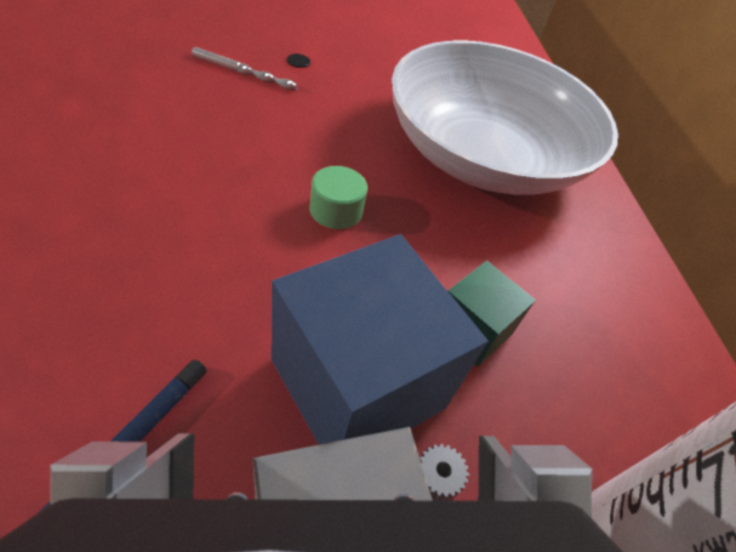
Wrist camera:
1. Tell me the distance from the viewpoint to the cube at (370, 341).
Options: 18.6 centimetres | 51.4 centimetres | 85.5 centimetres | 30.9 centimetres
18.6 centimetres
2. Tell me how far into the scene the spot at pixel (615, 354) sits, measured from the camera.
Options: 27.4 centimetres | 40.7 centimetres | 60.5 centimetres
27.4 centimetres
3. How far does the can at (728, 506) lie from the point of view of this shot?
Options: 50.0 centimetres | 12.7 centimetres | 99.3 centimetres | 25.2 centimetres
12.7 centimetres
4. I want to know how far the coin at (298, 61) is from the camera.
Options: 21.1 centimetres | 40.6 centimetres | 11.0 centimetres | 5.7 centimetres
40.6 centimetres
